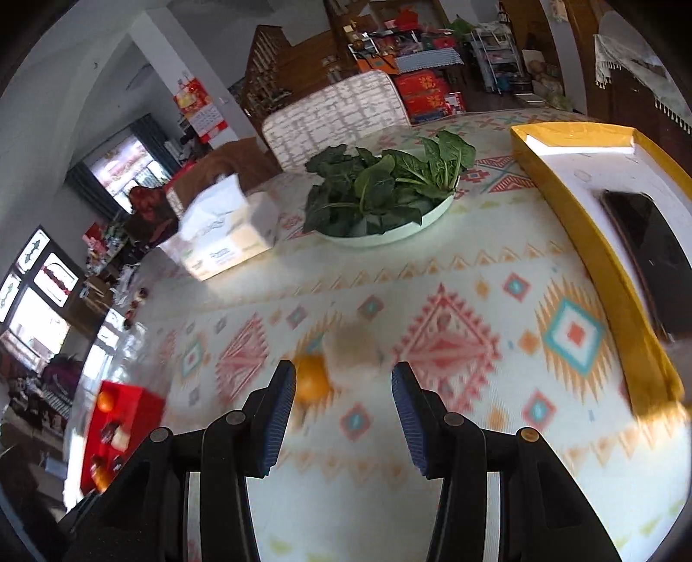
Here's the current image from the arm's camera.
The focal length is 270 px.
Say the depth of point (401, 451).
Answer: 134 millimetres.
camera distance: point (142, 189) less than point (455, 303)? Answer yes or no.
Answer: No.
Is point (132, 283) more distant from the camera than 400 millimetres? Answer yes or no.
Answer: Yes.
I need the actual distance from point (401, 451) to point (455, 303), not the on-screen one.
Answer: 107 millimetres.
